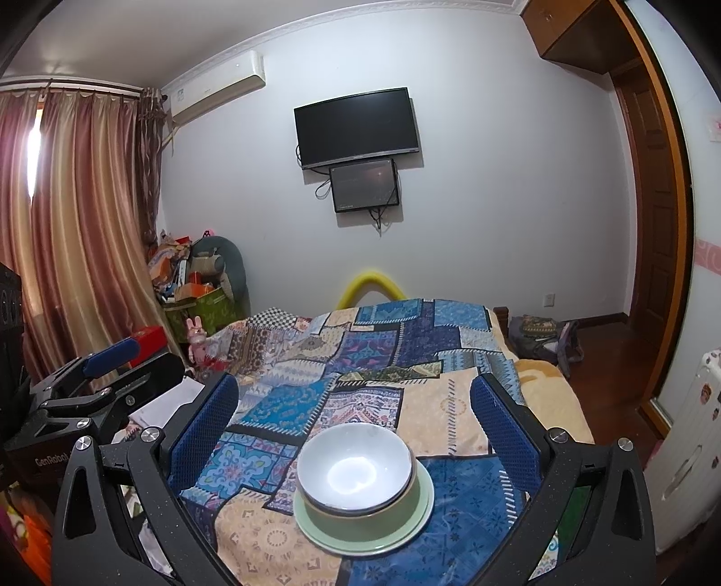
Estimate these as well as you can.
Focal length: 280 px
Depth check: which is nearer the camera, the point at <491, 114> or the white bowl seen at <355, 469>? the white bowl seen at <355, 469>
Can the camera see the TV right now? yes
